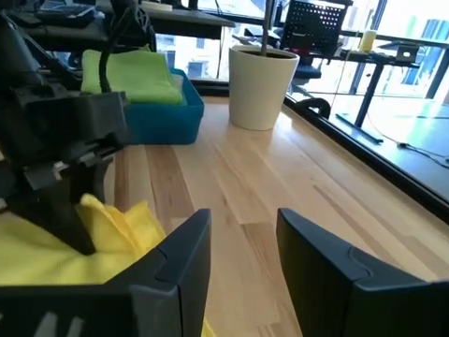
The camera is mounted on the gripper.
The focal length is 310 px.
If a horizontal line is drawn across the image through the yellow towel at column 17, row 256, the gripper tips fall above it.
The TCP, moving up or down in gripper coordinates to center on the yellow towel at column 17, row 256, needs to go 9.5 centimetres down.
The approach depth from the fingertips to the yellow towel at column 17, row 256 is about 10.6 centimetres.
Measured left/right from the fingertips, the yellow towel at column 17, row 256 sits 17.3 centimetres left.
